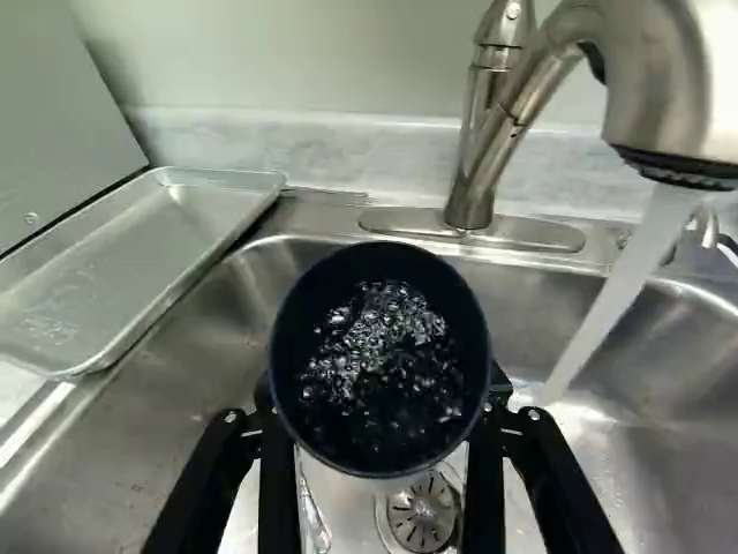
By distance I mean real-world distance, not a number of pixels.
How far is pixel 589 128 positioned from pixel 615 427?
368 mm

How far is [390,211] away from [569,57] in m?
0.238

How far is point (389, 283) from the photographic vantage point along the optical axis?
134 mm

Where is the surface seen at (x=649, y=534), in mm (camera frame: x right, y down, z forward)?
(286, 261, 274)

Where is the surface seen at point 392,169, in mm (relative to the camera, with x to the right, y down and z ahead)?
(18, -164, 379)

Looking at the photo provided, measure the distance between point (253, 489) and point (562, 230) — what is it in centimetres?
48.0

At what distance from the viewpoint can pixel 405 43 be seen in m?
0.306

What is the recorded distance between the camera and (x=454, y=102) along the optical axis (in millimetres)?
335

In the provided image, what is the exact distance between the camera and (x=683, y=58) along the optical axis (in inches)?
2.49

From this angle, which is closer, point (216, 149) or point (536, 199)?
point (536, 199)

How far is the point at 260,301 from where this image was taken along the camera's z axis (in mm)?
360

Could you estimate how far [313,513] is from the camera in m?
0.319

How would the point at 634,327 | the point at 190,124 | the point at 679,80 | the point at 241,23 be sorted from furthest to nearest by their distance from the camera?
the point at 190,124 → the point at 241,23 → the point at 634,327 → the point at 679,80

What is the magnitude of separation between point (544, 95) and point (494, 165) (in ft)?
0.235

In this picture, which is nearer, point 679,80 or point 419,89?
point 679,80

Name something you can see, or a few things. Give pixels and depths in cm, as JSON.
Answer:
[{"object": "sink", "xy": [664, 461], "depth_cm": 29.4}, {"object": "drain", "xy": [421, 515], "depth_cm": 31.6}]

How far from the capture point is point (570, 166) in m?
0.327

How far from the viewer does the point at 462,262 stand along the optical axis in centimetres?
30.5
